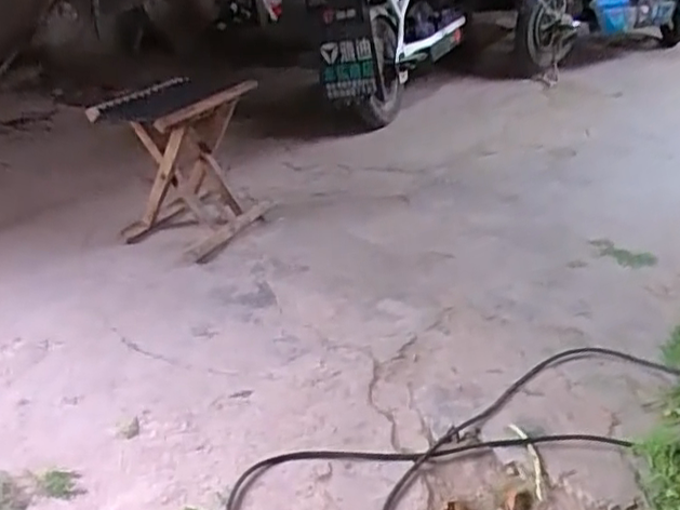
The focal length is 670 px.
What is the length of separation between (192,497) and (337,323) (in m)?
0.443

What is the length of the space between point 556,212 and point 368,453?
35.49 inches

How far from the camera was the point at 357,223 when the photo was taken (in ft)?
5.376

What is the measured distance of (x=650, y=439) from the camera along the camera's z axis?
1031 mm

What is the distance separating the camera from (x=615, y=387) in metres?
1.144

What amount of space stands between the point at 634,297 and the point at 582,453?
0.459 meters

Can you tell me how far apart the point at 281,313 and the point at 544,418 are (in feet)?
1.763

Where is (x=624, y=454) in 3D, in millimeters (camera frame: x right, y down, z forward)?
(423, 297, 1000)

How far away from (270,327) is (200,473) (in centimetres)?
34.9

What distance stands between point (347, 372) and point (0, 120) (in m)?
1.762

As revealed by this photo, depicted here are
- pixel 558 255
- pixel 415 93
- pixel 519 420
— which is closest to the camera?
pixel 519 420

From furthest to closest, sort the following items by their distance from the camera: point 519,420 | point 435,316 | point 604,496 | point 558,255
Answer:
point 558,255
point 435,316
point 519,420
point 604,496

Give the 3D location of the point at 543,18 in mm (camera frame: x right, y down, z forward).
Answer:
(812, -943, 2682)

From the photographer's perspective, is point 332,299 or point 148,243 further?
point 148,243

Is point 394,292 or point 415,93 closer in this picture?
point 394,292

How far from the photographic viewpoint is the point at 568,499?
3.149ft

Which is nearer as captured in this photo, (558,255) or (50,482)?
(50,482)

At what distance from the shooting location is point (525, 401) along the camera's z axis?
111.3 cm

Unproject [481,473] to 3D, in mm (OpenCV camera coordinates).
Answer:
(211, 327, 1002)

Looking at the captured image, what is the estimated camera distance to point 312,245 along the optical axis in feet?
4.926

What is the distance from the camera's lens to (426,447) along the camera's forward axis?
1.039m

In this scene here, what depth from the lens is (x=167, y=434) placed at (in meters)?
1.165

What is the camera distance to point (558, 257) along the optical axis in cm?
147.2
